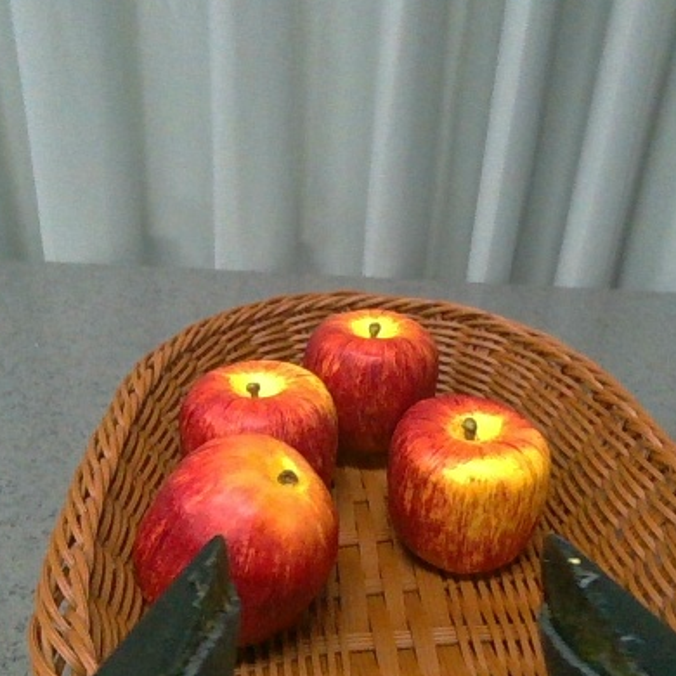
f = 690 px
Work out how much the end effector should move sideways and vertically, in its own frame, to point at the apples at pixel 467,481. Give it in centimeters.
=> 5.3 cm right, 9.3 cm down
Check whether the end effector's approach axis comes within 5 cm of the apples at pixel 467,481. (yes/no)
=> no
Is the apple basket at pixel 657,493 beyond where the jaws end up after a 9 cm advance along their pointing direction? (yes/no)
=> yes
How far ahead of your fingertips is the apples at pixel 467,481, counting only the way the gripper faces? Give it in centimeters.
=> 14.1 cm
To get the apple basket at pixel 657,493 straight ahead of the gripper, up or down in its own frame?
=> down
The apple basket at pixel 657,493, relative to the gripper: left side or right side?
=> right
